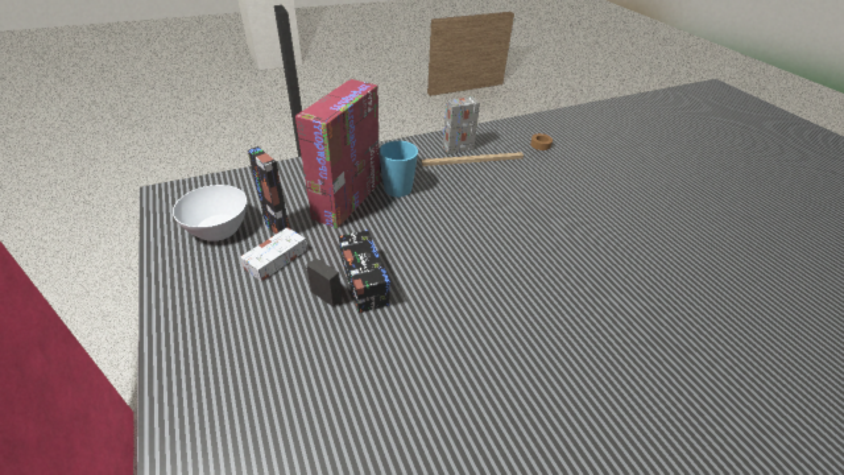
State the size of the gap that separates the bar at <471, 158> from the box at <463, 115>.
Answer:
3cm.
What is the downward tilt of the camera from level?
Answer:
42 deg.
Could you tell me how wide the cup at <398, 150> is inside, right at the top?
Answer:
8cm.
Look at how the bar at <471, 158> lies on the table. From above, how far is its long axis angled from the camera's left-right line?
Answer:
11 deg.
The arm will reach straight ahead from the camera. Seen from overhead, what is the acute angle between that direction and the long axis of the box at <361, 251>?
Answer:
22 deg.
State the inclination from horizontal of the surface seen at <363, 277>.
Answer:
0 deg.
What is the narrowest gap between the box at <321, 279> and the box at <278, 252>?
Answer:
8cm.
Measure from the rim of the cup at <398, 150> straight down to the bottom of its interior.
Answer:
9cm.
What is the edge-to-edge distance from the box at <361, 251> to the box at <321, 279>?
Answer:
2cm.
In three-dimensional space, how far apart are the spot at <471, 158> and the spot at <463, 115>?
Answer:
10cm.
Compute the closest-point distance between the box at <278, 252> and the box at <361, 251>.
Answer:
7cm.
